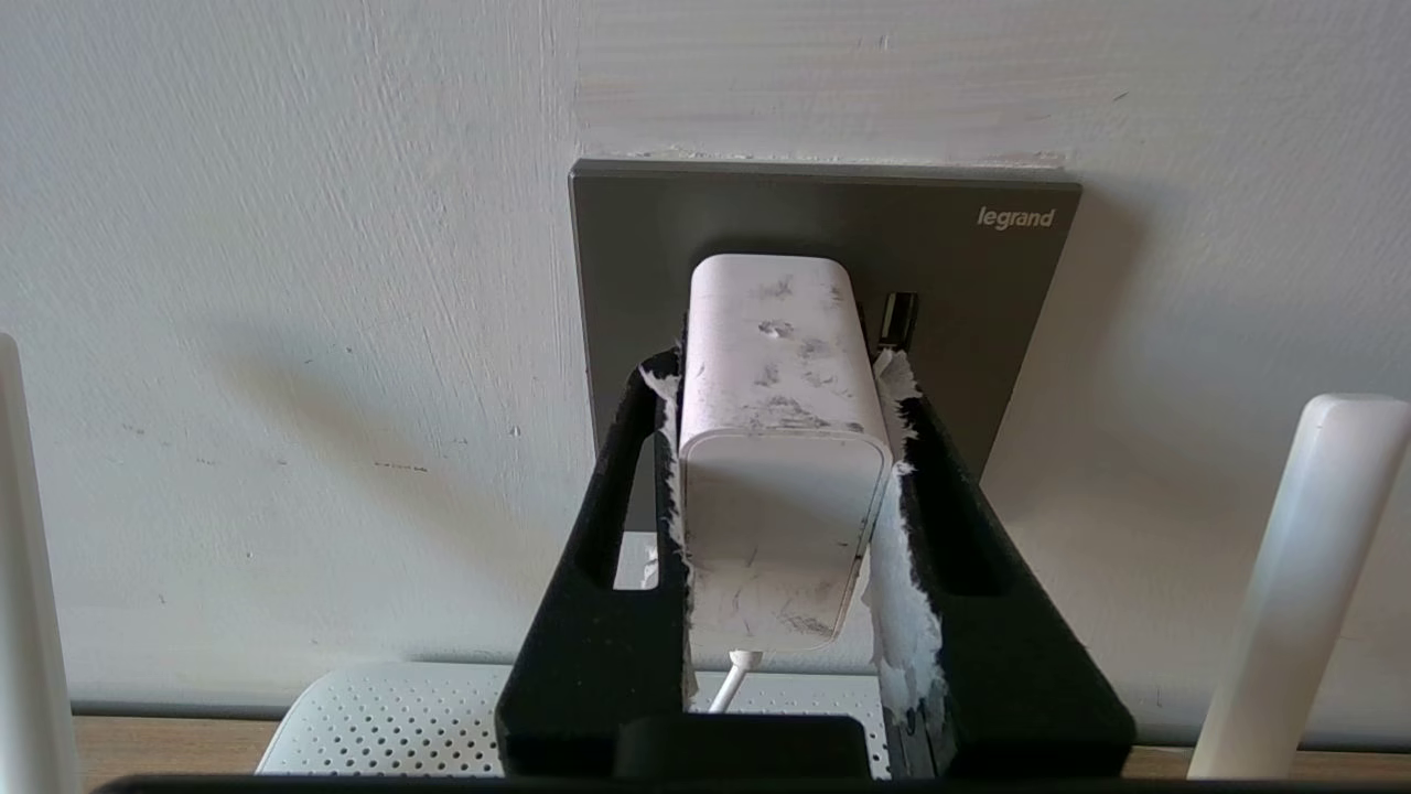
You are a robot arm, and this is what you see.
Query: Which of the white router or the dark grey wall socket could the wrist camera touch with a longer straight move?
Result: the white router
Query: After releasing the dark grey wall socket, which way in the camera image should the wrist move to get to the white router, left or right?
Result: left
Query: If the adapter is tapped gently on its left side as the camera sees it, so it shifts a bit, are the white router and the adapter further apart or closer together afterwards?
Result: further apart
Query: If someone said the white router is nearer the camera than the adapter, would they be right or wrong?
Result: wrong
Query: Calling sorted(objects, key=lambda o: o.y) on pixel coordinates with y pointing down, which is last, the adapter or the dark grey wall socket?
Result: the adapter
